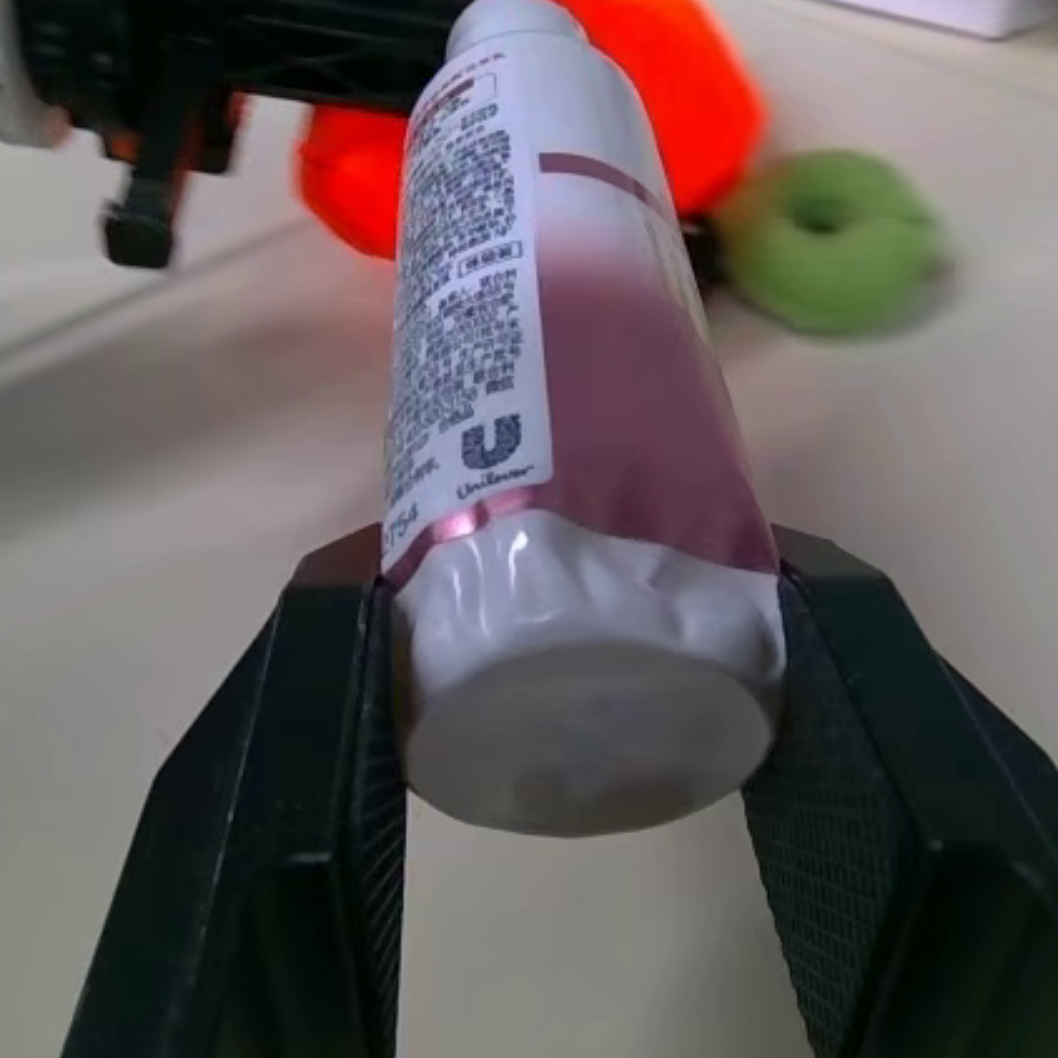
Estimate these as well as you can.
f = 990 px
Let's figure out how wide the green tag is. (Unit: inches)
The green tag: about 2 inches.
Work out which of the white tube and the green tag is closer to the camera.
The white tube, it seems.
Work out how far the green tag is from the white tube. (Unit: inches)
About 8 inches, straight-line.
